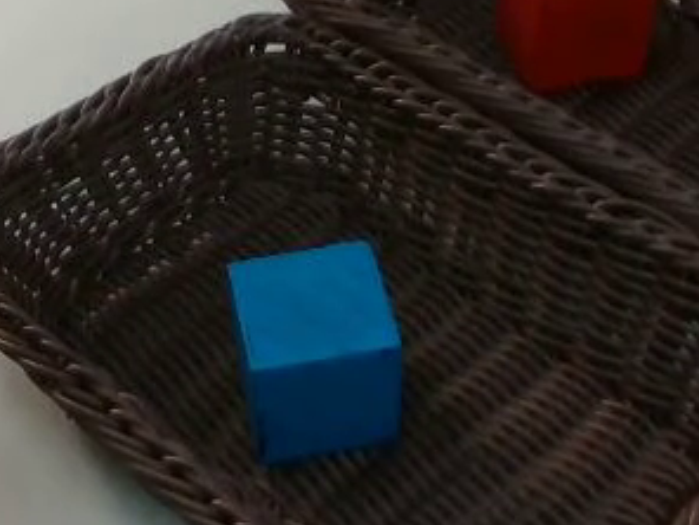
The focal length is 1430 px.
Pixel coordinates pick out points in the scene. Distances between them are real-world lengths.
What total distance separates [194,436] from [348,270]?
7.9cm

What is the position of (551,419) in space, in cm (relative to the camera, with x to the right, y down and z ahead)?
(6.9, 5.4, 49.4)

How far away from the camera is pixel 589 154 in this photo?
0.511m

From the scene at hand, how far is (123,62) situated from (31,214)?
155mm

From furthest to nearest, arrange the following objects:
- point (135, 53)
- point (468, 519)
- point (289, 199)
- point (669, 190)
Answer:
1. point (135, 53)
2. point (289, 199)
3. point (669, 190)
4. point (468, 519)

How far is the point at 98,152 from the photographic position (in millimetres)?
548

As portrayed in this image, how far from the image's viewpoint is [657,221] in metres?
0.491

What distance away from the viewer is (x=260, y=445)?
47.2 centimetres

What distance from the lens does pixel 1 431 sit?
1.661 ft

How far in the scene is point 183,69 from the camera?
1.848ft

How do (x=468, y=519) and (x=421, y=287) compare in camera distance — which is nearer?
(x=468, y=519)

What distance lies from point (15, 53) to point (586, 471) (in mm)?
351

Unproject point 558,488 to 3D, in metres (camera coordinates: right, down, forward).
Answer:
(0.068, 0.074, 0.472)

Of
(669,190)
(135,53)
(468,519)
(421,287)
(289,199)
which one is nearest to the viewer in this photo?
(468,519)

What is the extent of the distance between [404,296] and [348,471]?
85 mm

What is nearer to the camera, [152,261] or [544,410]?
[544,410]

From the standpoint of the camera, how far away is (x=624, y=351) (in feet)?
1.636

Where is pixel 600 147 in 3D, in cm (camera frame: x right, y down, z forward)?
(8.6, -3.9, 51.2)

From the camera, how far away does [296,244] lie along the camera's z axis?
0.559 metres

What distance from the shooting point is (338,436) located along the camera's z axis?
1.559 ft

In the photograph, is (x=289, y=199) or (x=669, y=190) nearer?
(x=669, y=190)

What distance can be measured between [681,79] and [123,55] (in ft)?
0.812

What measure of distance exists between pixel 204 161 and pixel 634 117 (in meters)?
0.177
